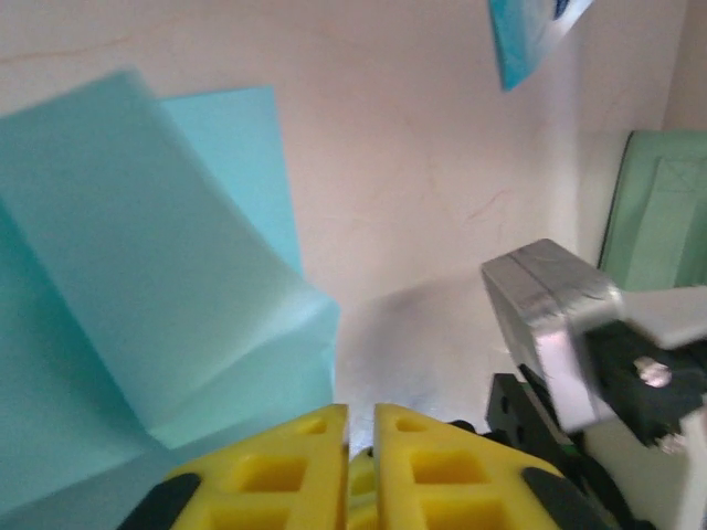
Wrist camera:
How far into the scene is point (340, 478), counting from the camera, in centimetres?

Approx. 6.5 cm.

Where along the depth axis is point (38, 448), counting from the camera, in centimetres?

Approx. 8.2 cm.

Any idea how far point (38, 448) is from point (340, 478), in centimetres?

Approx. 6.1 cm.

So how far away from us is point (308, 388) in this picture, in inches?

Approx. 5.2 in.

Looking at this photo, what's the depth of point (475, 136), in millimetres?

Approx. 185 mm.

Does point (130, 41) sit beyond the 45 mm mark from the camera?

Yes.

